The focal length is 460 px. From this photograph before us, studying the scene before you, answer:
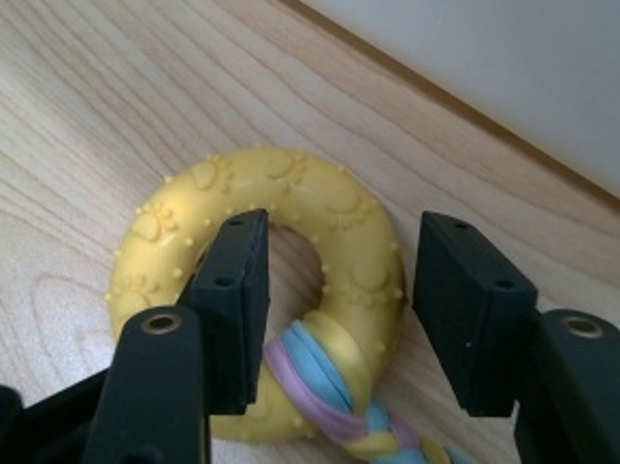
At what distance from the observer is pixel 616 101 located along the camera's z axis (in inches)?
3.71

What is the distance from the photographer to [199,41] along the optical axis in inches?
5.88

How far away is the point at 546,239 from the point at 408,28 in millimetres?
65

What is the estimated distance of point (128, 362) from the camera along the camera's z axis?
60 mm

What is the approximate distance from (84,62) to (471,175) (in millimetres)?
126

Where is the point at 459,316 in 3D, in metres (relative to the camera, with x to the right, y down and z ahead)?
(0.025, 0.014, 0.079)

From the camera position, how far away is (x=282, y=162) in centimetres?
9.9

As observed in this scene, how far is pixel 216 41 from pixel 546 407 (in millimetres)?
136

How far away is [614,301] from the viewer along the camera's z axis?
0.115 meters

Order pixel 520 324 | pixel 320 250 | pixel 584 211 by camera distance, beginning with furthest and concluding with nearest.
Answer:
pixel 584 211
pixel 320 250
pixel 520 324

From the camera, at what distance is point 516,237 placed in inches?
4.78

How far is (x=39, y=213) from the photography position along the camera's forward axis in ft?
0.434

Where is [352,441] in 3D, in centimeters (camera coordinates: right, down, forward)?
(0.8, 3.8, 8.4)

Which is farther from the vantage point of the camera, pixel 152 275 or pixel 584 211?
pixel 584 211

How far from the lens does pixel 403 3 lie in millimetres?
111

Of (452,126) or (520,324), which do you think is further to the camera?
(452,126)

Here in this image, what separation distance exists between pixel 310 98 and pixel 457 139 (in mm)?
45
